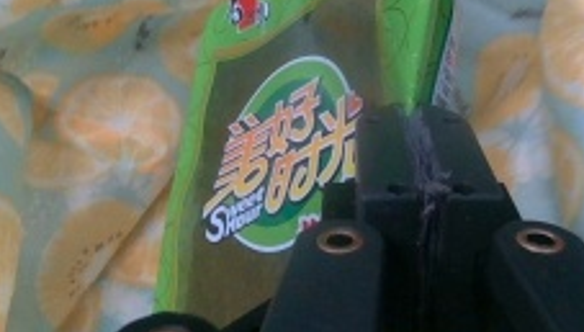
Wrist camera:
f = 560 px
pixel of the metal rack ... Not in frame.
